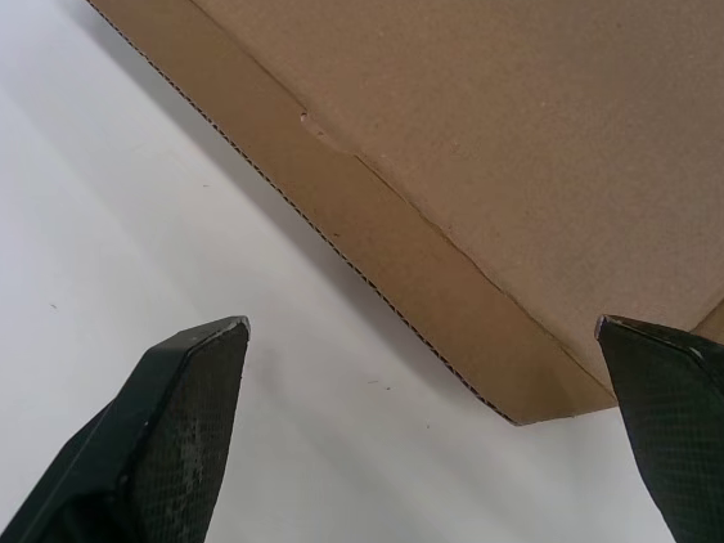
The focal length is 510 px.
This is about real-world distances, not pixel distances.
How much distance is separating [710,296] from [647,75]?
0.057m

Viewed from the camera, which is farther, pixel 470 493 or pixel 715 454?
pixel 470 493

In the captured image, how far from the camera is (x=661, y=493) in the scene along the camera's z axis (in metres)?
0.076

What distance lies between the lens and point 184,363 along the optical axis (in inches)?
2.83

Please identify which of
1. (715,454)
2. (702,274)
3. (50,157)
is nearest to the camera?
(715,454)

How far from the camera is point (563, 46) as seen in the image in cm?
13.0

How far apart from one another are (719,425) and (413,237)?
0.069 metres

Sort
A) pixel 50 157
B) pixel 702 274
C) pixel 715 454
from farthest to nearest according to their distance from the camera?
pixel 50 157 → pixel 702 274 → pixel 715 454

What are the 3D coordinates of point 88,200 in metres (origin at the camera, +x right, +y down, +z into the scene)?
(-0.080, -0.021, 0.154)

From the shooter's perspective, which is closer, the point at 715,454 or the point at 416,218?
the point at 715,454

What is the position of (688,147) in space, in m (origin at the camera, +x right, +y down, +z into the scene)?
(0.079, -0.030, 0.121)

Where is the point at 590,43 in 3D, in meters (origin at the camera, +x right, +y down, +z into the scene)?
(0.059, -0.058, 0.130)

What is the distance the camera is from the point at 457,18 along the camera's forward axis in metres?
0.133

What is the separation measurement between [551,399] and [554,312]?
0.019 meters

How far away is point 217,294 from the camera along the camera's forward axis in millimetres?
140

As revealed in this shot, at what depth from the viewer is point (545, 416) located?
4.16 inches

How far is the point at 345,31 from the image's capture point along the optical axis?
133 mm

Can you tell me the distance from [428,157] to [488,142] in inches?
0.59

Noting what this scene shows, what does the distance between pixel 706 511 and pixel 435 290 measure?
62 millimetres

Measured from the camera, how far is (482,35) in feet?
0.433

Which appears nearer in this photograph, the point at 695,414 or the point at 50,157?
the point at 695,414

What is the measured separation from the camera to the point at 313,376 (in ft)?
0.427

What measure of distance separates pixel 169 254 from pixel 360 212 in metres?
0.061
